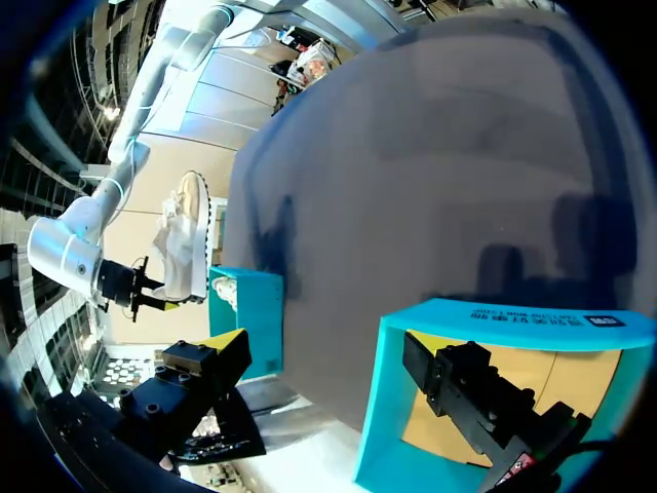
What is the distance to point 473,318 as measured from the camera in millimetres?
172

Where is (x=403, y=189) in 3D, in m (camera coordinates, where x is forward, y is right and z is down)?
(0.342, 0.131, -0.106)

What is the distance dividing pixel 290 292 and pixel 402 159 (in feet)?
1.392

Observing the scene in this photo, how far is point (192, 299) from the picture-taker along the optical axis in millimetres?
375

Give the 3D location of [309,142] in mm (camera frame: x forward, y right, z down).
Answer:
(555, -48, -308)

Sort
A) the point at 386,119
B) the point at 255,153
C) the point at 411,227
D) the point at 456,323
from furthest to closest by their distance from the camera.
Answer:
1. the point at 255,153
2. the point at 386,119
3. the point at 411,227
4. the point at 456,323

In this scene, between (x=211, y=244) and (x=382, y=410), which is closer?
(x=382, y=410)

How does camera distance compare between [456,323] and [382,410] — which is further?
[382,410]

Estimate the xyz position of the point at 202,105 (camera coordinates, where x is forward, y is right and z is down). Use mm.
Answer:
(1733, -1397, -1653)

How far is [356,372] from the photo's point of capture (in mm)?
387

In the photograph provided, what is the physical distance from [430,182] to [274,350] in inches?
22.45

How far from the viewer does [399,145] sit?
348 millimetres

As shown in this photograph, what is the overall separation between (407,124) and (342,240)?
267 mm

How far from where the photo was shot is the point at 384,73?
368 mm

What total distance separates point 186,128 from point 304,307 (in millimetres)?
2300

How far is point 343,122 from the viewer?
460 mm

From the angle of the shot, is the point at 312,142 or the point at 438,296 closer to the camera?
the point at 438,296

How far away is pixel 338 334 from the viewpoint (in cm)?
43.2

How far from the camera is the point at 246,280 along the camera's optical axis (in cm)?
52.0

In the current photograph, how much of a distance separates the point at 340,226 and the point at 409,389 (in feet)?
1.095

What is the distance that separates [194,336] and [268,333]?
8.076 ft

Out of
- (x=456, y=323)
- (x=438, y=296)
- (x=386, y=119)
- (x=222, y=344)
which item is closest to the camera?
(x=222, y=344)

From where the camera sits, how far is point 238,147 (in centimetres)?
213.0
